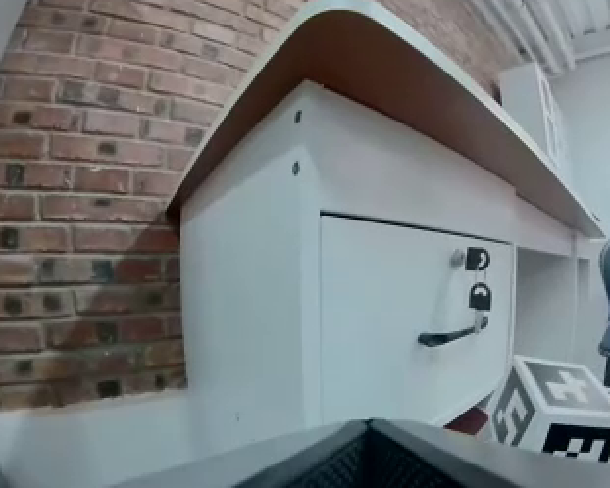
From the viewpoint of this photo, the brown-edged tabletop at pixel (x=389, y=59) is 147 mm away.
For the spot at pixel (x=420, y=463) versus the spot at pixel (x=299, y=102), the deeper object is the spot at pixel (x=299, y=102).
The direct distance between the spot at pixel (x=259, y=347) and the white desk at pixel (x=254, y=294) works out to 41 mm.
